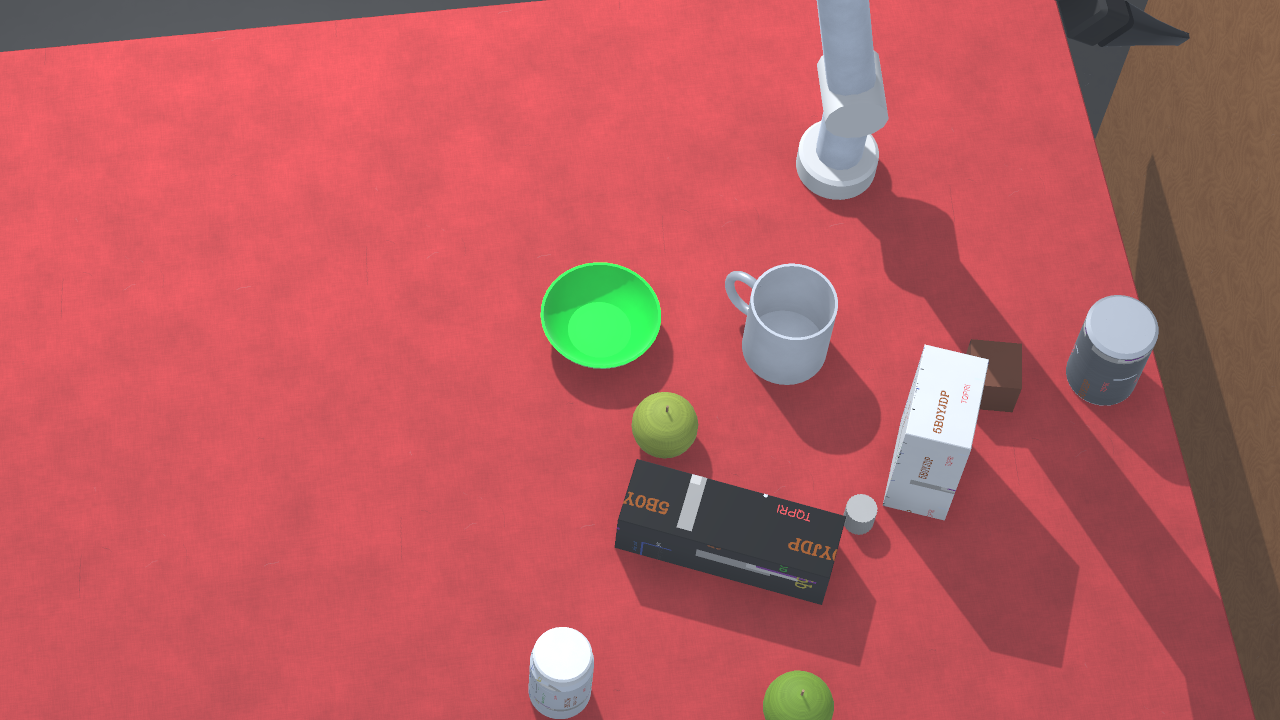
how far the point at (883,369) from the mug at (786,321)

I'd say 11 cm.

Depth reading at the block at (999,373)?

Close to 273 cm.

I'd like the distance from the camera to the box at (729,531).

Its depth is about 261 cm.

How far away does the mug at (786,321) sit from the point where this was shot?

I'd estimate 280 cm.

